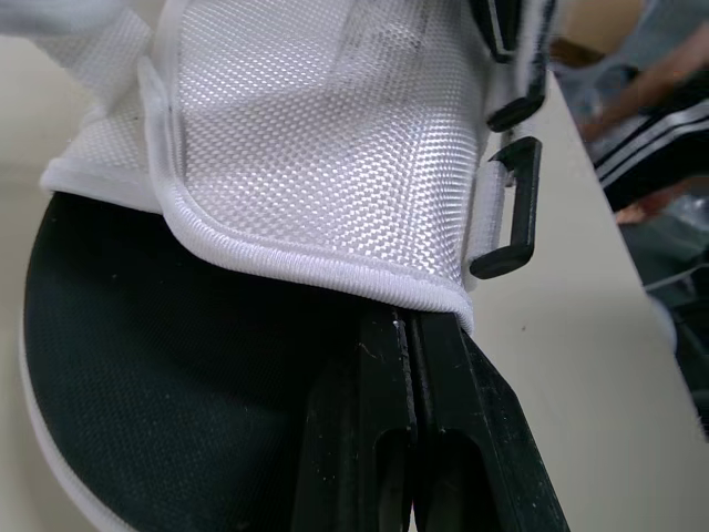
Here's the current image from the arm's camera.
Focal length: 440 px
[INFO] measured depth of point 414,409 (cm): 6.2
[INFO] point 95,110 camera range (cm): 10.1
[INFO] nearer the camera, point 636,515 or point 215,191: point 215,191
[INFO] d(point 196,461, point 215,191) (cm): 5.0
